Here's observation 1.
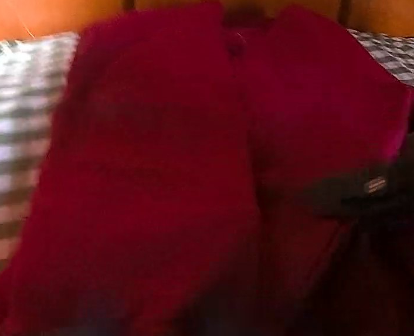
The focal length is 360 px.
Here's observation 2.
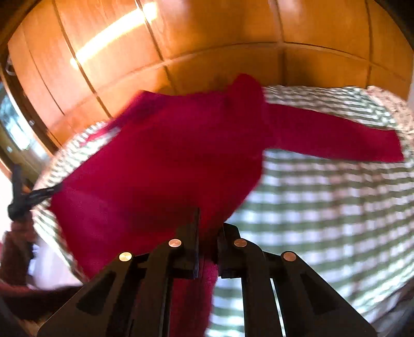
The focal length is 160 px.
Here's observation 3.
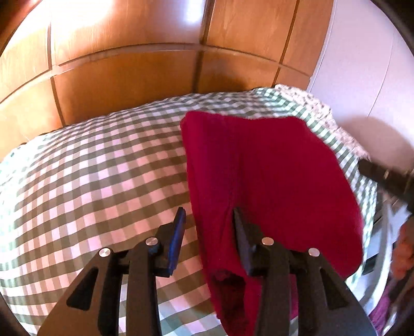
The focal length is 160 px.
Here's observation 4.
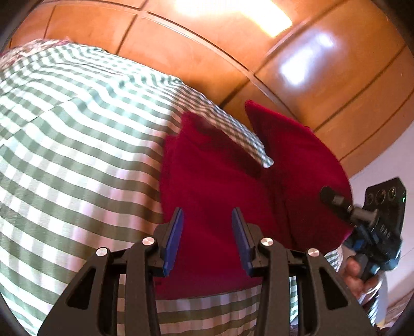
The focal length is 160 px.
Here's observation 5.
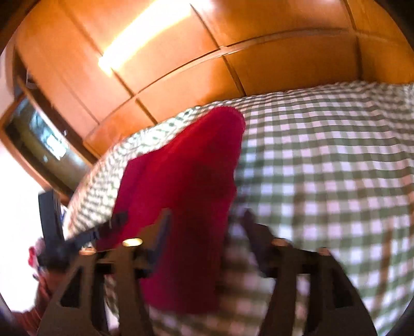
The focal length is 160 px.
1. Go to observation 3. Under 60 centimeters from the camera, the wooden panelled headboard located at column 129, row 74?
yes
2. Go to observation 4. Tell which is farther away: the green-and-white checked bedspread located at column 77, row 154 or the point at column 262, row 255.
the green-and-white checked bedspread located at column 77, row 154
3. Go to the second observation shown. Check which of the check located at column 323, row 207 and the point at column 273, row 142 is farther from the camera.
the point at column 273, row 142
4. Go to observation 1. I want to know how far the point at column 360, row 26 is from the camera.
59.4 centimeters
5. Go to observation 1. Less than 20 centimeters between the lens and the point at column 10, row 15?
no
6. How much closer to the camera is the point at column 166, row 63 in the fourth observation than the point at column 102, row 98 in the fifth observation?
19.4 centimeters
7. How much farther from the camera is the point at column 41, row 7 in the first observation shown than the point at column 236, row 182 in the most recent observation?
18.6 centimeters
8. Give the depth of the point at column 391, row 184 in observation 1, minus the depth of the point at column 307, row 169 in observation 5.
-6.2 centimeters
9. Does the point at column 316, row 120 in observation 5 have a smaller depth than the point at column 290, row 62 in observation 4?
yes
